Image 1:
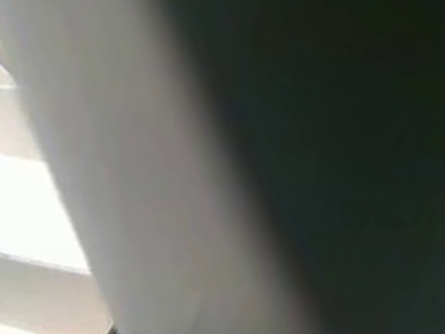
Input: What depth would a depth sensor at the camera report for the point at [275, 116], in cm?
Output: 4.8 cm or so.
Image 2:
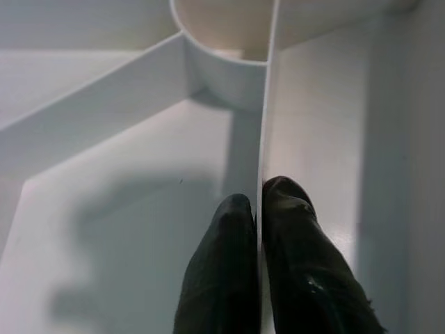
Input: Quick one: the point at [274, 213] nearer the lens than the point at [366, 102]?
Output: yep
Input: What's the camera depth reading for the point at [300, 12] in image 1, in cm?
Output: Its depth is about 4.4 cm.
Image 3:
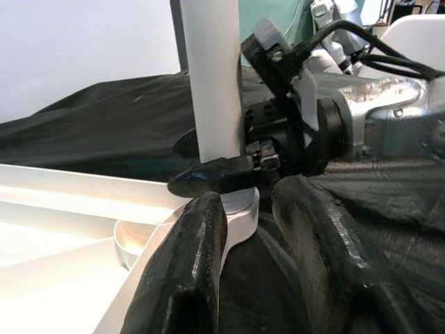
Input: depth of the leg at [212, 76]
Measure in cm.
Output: It's 19.1 cm away.
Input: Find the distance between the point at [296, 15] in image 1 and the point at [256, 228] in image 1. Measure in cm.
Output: Roughly 1.7 cm.
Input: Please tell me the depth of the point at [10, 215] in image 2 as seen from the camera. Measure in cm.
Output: Close to 15.8 cm.
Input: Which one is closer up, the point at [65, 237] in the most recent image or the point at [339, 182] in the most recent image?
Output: The point at [65, 237] in the most recent image, it seems.
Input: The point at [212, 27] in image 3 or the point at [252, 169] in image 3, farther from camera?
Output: That's the point at [252, 169] in image 3.
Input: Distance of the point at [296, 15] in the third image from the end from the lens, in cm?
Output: Roughly 4.5 cm.
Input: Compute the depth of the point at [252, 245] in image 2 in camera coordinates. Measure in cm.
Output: Approximately 7.7 cm.
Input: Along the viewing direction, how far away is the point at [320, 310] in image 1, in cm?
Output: The camera is 5.3 cm from the point at [320, 310] in image 1.
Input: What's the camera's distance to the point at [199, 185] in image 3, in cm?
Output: It's roughly 21.0 cm from the lens.
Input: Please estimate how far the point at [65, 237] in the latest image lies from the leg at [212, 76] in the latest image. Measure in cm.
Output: About 18.9 cm, straight-line.
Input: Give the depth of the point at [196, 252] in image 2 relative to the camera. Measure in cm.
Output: Around 6.8 cm.
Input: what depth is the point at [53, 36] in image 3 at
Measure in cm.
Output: Its depth is about 52.1 cm.
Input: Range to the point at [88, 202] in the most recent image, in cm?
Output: The depth is 26.4 cm.
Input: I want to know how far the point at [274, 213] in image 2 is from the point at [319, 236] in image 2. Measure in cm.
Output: 1.3 cm or so.
